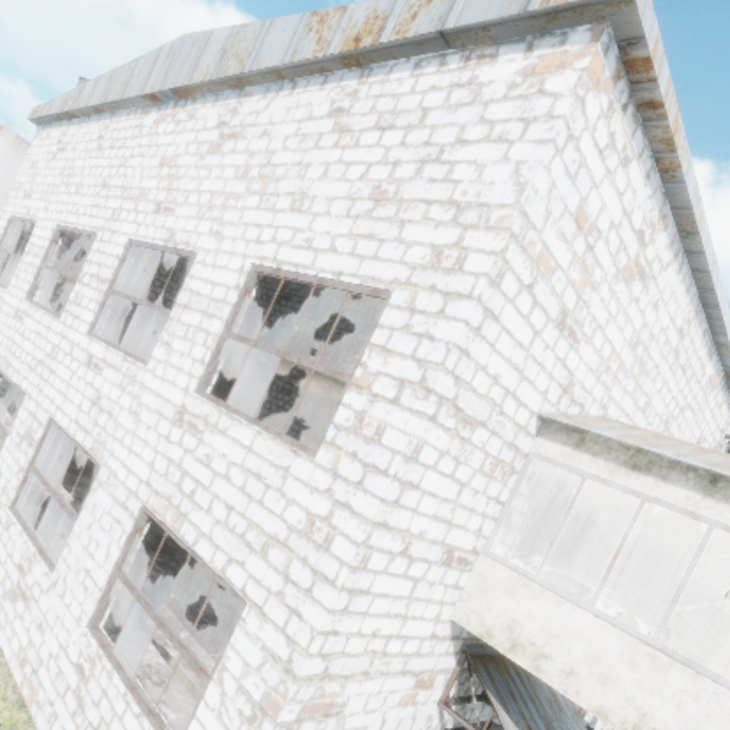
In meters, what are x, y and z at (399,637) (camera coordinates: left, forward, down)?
(-0.43, 6.65, 3.39)

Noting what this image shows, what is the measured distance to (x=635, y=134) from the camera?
740 centimetres

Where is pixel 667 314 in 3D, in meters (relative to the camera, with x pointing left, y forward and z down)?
(-4.92, 9.88, -0.74)

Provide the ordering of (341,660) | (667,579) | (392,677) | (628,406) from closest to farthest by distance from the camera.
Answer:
(341,660) < (392,677) < (628,406) < (667,579)

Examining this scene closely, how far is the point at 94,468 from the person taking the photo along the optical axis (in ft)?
72.4

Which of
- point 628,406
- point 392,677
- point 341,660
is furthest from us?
point 628,406

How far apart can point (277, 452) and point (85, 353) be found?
637 centimetres

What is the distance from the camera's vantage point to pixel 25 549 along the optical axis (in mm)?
9842

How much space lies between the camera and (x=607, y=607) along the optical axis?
9.52m

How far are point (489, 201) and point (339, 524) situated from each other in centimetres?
376

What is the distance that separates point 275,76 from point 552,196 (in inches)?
226

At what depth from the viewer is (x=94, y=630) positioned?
7784mm

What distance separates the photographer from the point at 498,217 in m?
6.21

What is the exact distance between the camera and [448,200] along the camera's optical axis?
672 cm

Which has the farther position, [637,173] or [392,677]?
[637,173]

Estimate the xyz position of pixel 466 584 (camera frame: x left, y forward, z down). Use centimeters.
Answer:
(-138, 749, 302)

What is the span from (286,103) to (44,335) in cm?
766

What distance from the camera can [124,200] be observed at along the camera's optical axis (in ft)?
40.9

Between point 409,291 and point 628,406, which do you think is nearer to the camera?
point 409,291

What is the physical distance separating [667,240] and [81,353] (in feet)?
34.5

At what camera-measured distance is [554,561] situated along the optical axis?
33.4 ft

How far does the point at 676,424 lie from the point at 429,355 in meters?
8.42
